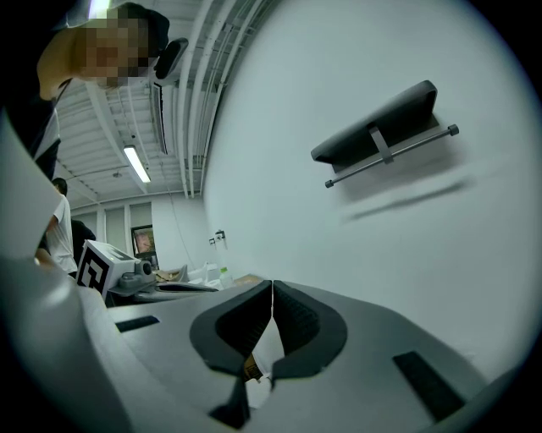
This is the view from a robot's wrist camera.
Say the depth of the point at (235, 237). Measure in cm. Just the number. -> 121.6
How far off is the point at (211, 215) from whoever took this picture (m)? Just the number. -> 2.407
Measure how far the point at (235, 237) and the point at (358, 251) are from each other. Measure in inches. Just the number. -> 43.4
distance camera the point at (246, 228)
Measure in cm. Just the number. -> 92.6
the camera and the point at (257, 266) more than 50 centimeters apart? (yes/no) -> Yes
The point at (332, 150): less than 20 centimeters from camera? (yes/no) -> No
